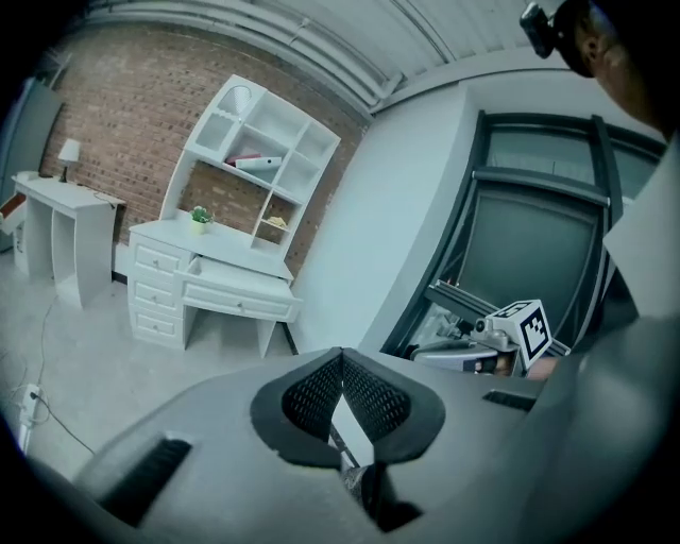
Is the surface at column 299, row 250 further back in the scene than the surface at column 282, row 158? yes
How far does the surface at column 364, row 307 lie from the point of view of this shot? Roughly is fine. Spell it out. thirty-five inches
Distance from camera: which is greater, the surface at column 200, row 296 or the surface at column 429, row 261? the surface at column 429, row 261
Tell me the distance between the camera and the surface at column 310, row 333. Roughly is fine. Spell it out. forty-nine inches
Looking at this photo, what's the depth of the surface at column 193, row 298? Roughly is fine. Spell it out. twenty-one inches
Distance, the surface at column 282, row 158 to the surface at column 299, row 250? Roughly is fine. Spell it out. thirty-five inches
